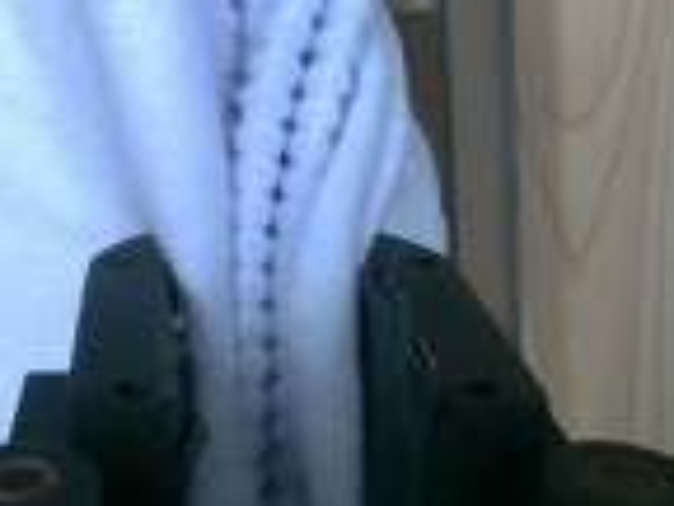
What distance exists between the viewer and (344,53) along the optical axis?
0.333 feet

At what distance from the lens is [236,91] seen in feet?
0.336

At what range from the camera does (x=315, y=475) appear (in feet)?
0.321

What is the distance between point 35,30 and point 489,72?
6.1 centimetres

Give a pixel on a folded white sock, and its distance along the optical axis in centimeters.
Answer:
(105, 171), 11.0 centimeters

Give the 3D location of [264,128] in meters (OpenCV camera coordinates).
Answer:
(-0.007, -0.012, 0.099)

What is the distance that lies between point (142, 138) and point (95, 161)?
0.014 metres

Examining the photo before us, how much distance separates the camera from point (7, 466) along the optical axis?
6.9 centimetres

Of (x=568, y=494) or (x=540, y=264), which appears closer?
(x=568, y=494)

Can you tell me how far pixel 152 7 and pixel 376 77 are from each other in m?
0.023

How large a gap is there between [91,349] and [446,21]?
79mm

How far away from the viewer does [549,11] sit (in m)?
0.217

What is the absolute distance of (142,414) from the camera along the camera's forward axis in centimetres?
7.5

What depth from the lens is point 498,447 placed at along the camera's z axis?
7.9 centimetres

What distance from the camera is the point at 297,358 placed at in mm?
98

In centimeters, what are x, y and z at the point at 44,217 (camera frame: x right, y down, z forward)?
(-3.4, -0.4, 11.5)

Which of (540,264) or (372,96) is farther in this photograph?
(540,264)

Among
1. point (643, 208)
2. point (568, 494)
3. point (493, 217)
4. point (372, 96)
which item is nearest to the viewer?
point (568, 494)
